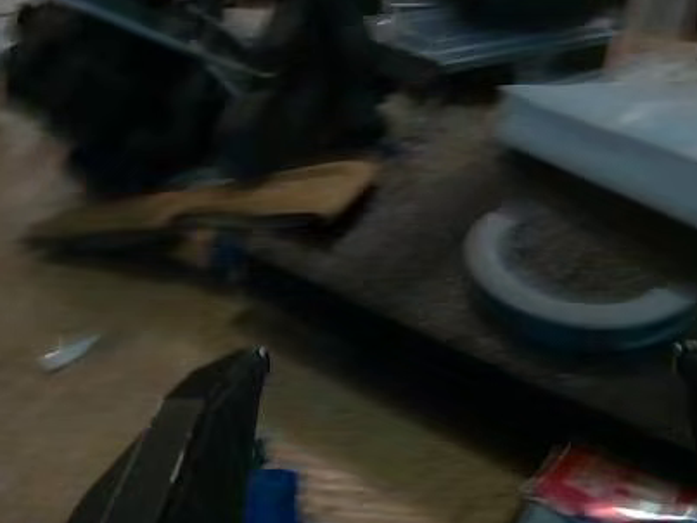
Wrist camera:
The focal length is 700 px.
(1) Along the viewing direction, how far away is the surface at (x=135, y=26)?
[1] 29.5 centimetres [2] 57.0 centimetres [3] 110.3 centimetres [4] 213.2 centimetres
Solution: [1] 29.5 centimetres
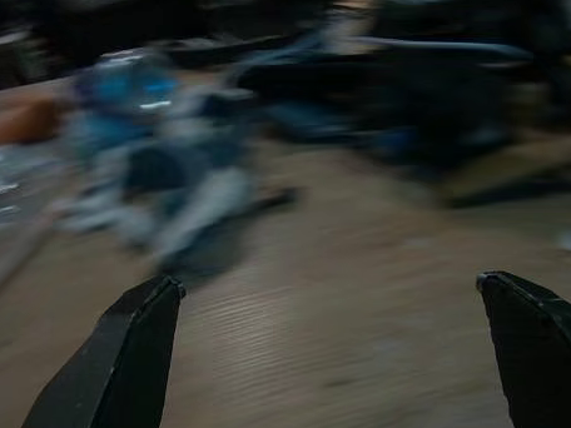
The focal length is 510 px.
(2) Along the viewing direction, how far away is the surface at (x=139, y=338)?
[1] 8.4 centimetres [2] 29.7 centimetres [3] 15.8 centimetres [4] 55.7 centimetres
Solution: [1] 8.4 centimetres
